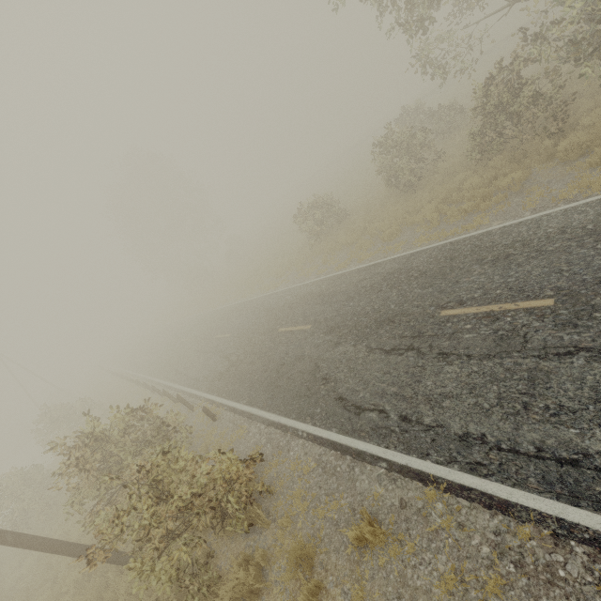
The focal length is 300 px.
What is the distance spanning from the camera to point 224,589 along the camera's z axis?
5.45m

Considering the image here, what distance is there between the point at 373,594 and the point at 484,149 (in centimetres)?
1490

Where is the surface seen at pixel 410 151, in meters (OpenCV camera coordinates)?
(5.85, -7.89, 15.94)

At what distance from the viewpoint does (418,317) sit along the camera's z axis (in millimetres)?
7918

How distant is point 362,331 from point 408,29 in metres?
12.1

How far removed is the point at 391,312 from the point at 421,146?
1080cm

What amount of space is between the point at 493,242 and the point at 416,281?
2.25 m

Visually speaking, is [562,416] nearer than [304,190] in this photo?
Yes

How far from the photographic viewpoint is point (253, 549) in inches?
248

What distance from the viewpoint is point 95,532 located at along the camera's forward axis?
576 centimetres

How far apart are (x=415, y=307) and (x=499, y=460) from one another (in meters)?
4.41

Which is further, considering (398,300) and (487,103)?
(487,103)

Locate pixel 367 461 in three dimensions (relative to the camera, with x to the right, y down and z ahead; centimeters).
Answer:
(135, 323, 604)

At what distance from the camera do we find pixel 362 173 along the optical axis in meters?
29.5

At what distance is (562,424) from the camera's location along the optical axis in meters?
4.30

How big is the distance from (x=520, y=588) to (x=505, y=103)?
13.5 meters

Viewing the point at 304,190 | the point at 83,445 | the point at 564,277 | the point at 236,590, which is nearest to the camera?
the point at 236,590

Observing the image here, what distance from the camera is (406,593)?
4.22 meters

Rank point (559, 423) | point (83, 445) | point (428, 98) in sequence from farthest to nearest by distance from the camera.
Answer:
point (428, 98)
point (83, 445)
point (559, 423)

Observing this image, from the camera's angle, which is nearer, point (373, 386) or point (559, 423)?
point (559, 423)

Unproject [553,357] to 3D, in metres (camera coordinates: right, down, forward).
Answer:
(4.22, 0.95, 5.02)

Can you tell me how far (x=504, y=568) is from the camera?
3785 millimetres
